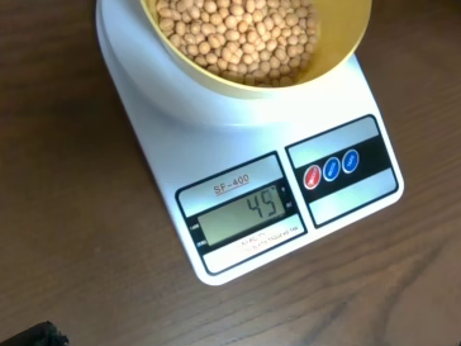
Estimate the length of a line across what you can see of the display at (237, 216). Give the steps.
True size: about 5.1 cm
Endpoints: (202, 232), (279, 199)
Apparent size = sqrt((279 - 202)^2 + (232 - 199)^2) = 84 px
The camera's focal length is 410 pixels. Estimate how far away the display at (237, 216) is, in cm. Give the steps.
Distance from the camera = focal length * true size / apparent size = 410 * 5.1 / 84 = 24.9 cm
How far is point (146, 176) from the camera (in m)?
0.26
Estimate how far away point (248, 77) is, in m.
0.23
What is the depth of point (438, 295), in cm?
29.6
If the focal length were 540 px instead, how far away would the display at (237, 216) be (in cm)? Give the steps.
Distance from the camera = focal length * true size / apparent size = 540 * 5.1 / 84 = 32.8 cm
